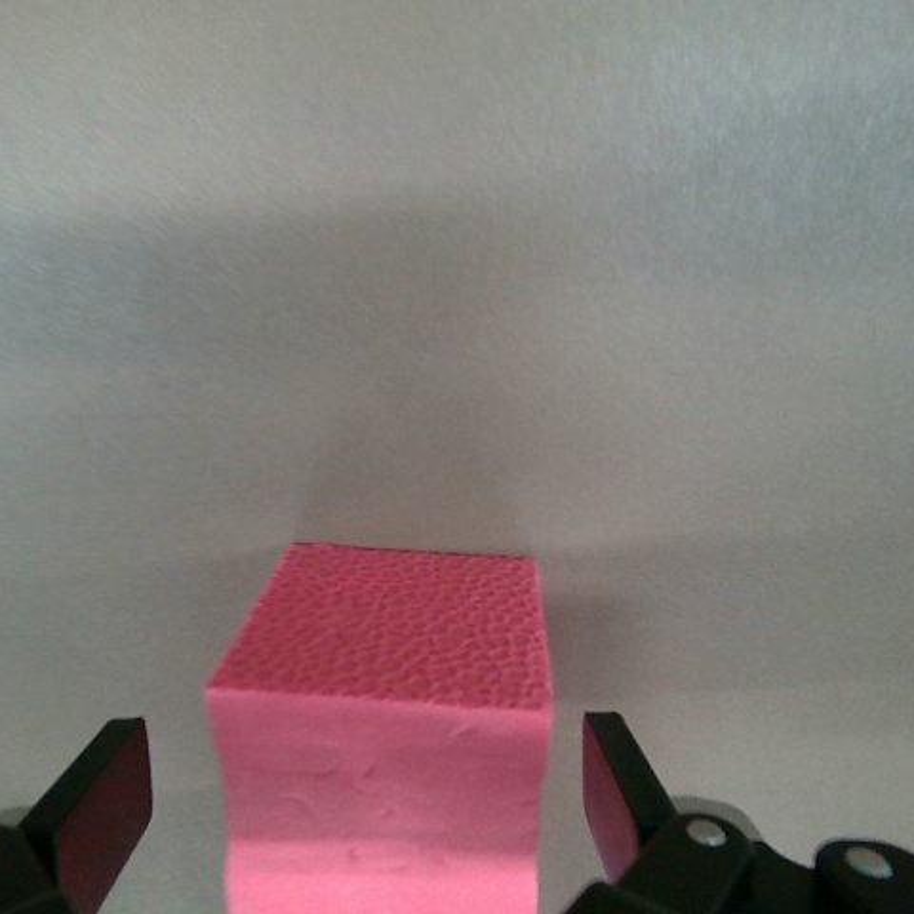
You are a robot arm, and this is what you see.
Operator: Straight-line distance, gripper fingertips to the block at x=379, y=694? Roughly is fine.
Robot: Approximately 2 in.
